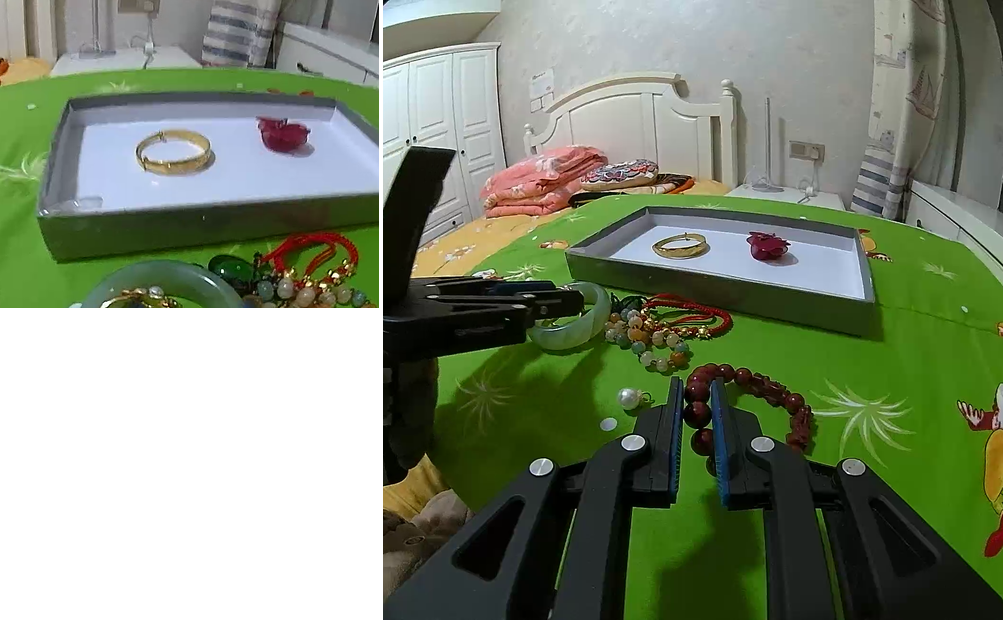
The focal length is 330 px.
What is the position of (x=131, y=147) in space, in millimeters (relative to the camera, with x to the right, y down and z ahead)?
(-48, -7, 270)

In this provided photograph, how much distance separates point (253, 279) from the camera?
0.15 metres

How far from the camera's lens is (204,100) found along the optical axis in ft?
1.04

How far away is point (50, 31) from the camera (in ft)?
3.96

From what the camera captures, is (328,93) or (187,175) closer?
(187,175)

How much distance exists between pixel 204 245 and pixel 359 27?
116.6cm

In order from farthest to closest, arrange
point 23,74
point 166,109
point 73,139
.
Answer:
point 23,74 → point 166,109 → point 73,139

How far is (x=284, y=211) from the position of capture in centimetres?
17.8

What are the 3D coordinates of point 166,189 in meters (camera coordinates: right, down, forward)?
(-0.016, 0.024, 0.223)

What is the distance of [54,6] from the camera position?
1173 millimetres

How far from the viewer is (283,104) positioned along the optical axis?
1.110 feet

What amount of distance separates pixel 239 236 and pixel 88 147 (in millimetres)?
151

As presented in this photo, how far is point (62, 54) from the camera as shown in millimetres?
1300

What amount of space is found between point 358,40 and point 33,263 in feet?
3.57

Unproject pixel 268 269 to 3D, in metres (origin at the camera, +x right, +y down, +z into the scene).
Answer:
(0.040, 0.058, 0.155)

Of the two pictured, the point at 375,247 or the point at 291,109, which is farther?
the point at 291,109

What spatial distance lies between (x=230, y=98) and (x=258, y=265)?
20.0 cm

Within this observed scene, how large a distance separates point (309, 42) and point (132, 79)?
58.9 cm

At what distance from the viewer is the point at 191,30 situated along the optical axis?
1.40m

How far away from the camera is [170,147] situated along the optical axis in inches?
10.77

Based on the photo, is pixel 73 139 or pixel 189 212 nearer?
pixel 189 212

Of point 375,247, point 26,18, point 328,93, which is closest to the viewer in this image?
point 375,247

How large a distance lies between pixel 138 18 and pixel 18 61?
0.52 m
